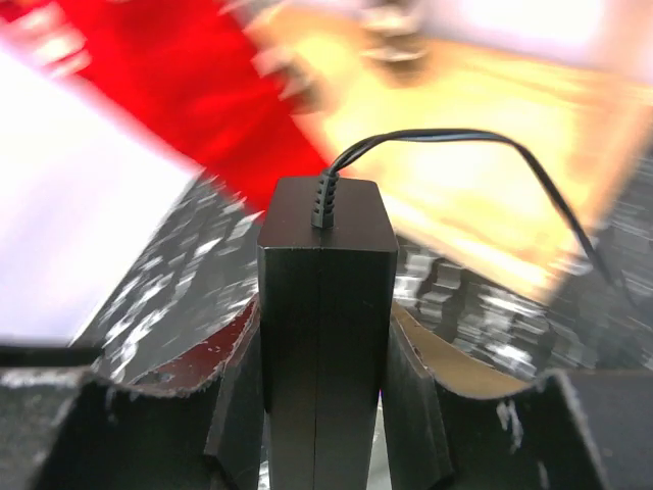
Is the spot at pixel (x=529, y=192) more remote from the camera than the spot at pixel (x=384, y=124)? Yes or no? no
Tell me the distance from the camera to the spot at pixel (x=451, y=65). approx. 51.3cm
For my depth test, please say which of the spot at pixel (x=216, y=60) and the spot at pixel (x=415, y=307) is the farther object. the spot at pixel (x=415, y=307)
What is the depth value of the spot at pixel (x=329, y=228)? approx. 11.3cm
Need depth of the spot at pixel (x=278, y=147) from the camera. approx. 26.8cm
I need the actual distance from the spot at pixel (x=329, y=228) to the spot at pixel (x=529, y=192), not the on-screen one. approx. 39.4cm
